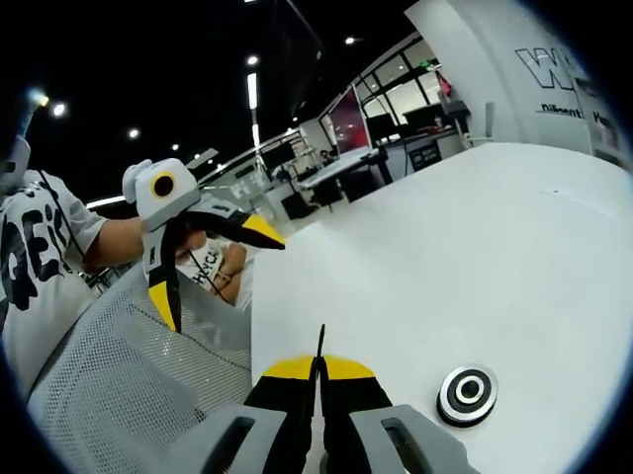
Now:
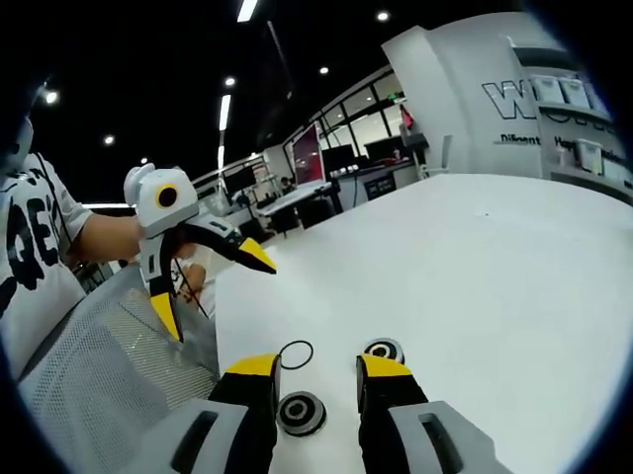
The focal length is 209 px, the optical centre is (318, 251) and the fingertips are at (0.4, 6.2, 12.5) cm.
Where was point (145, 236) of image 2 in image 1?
[147, 229]
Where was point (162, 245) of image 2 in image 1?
[164, 235]
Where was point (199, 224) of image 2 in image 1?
[201, 210]
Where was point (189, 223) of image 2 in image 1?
[192, 210]
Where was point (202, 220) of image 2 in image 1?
[204, 205]
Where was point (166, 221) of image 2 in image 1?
[166, 211]
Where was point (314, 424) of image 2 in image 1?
out of view
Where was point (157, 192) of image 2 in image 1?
[152, 183]
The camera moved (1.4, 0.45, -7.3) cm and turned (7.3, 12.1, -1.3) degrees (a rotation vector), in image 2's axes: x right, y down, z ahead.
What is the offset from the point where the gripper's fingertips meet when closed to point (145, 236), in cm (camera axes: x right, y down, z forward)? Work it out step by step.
Match in image 1: (147, 229)
Lens distortion: noticeable, but triangulation still works here
With the camera's turn undone = (147, 229) rotated by (-7.3, -12.1, 1.3) degrees = (59, 248)
Parallax in x = 59 - 145 = -86 px
Pixels from centre = 59 - 318 = -259 px
Depth = (focal length * move right - pixels from centre * move ahead) / parallax = (209 * 1.4 - (-259) * (-7.3)) / (-86) = (292.6 - 1890.7) / (-86) = -1598.1 / (-86) = 18.6 cm
Right of the camera ≈ -20.6 cm
Down from the camera ≈ -1.8 cm
Offset = (right, down, depth) - fingertips = (-20.6, -1.8, 18.6) - (0.4, 6.2, 12.5) = (-21.0, -8.0, 6.1) cm
If I closed now, would that point be between the fingertips? no
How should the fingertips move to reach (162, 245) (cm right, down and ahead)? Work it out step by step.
Match in image 1: (164, 235)
Lens distortion: noticeable, but triangulation still works here
With the camera's turn undone = (164, 235) rotated by (-7.3, -12.1, 1.3) degrees = (83, 256)
Parallax in x = 83 - 162 = -79 px
Pixels from centre = 83 - 318 = -235 px
Depth = (focal length * move right - pixels from centre * move ahead) / parallax = (209 * 1.4 - (-235) * (-7.3)) / (-79) = (292.6 - 1715.5) / (-79) = -1422.9 / (-79) = 18.0 cm
Right of the camera ≈ -16.8 cm
Down from the camera ≈ -0.7 cm
Offset = (right, down, depth) - fingertips = (-16.8, -0.7, 18.0) - (0.4, 6.2, 12.5) = (-17.2, -6.9, 5.5) cm
If I closed now, would that point be between the fingertips? no
